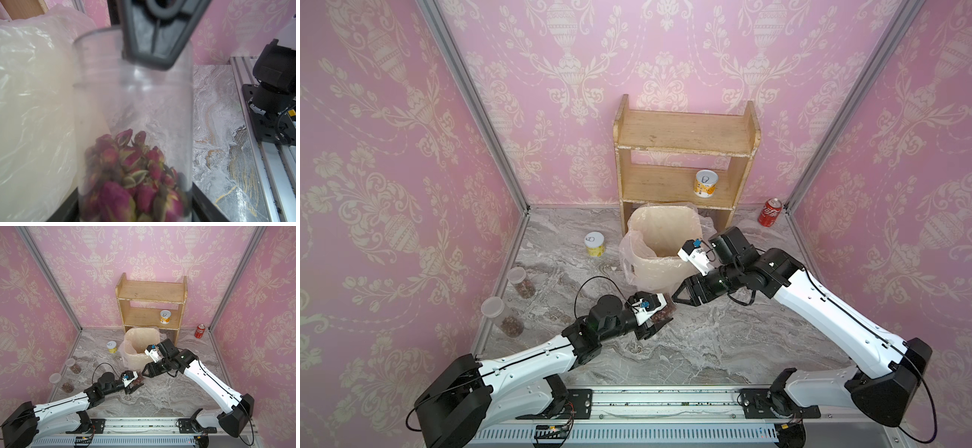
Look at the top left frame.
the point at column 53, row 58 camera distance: 9.1 cm
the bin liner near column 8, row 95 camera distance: 6.8 cm
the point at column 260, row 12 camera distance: 46.9 cm
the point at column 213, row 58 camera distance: 60.3 cm
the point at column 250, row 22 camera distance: 49.3 cm
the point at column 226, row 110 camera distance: 36.5 cm
